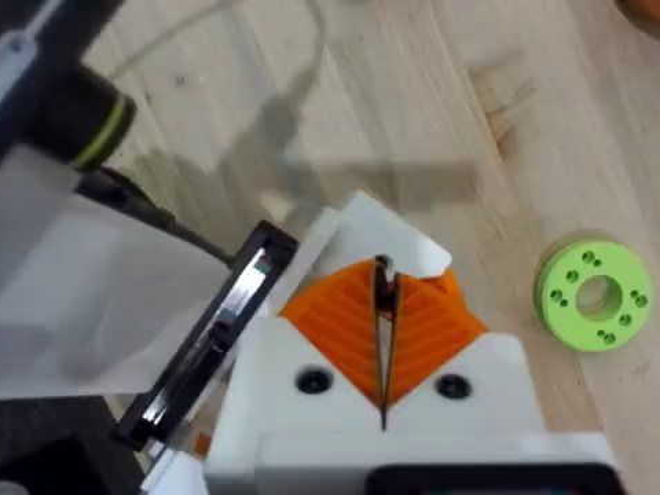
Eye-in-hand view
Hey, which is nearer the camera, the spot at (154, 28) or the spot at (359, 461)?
the spot at (359, 461)
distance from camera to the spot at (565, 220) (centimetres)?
38.9 cm
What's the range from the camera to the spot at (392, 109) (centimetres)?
37.8 cm
